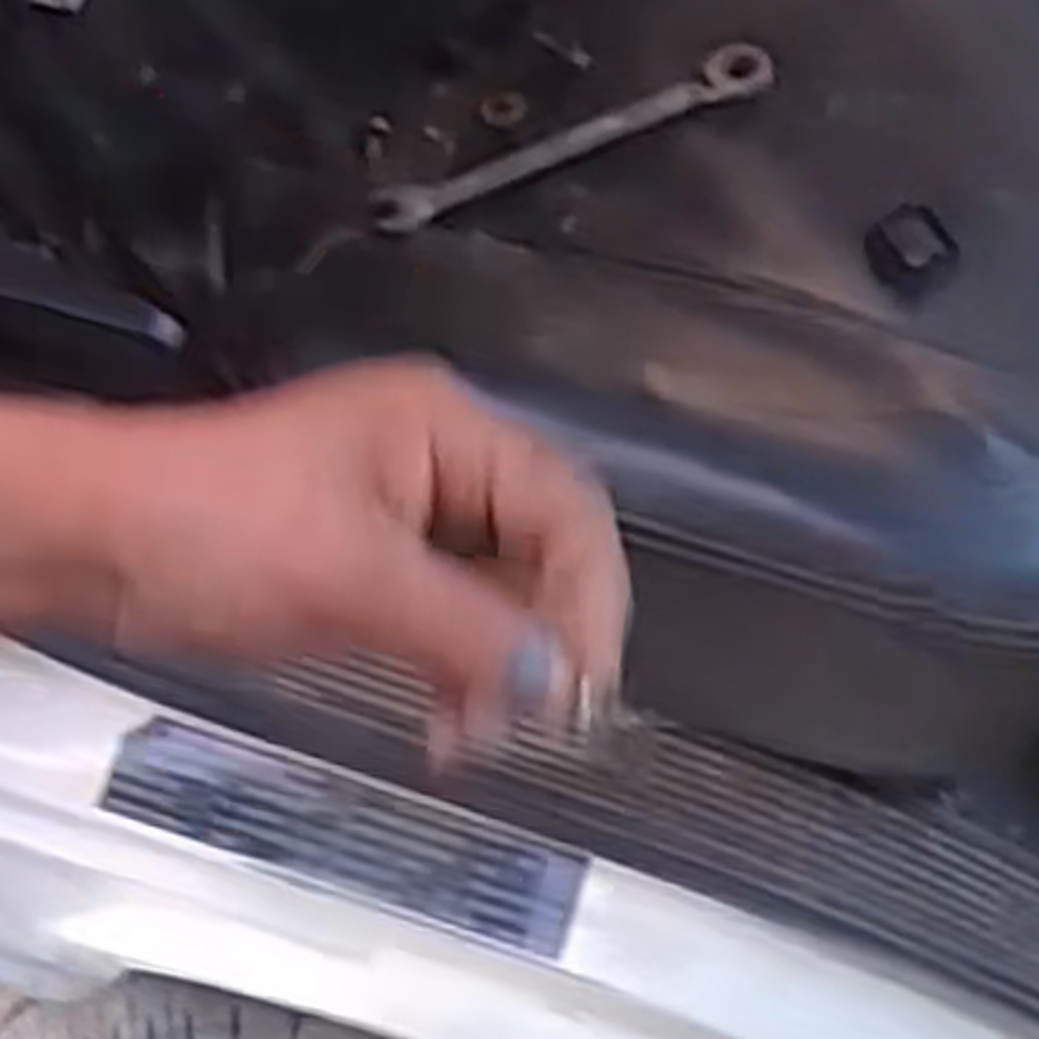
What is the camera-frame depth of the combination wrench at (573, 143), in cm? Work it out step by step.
Edge pixels: (373, 216), (773, 59)
True size parallel to the image plane ≈ 16.1 cm
Size in pixels = √((773 − 373)² + (216 − 59)²) = 430 px
Focal length ≈ 1740 px
Depth = focal length × true size / size in pixels = 1740 × 16.1 / 430 = 65.1 cm
